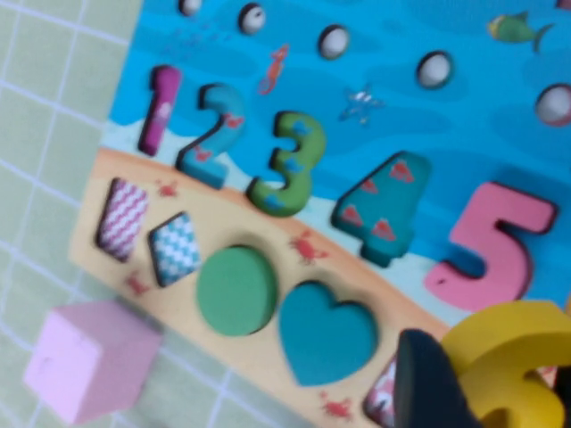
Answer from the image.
depth reading for the board at pixel 268,240	201 millimetres
pixel 438,120 distance from lens	171 millimetres
